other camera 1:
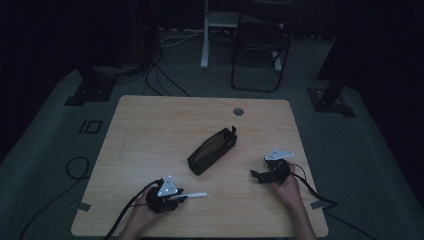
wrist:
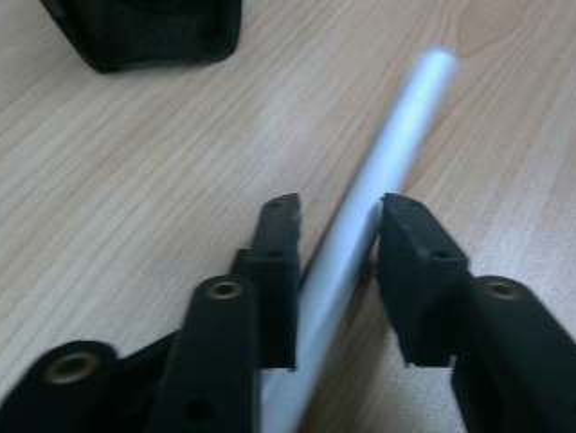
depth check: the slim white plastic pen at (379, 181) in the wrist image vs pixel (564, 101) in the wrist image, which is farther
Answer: Pixel (564, 101) in the wrist image
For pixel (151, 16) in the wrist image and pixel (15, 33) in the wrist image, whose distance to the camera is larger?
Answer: Pixel (15, 33) in the wrist image
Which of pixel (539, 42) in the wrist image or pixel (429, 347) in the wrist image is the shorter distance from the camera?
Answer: Pixel (429, 347) in the wrist image
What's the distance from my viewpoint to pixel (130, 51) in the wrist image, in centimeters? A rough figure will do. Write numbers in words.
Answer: Fourteen centimetres
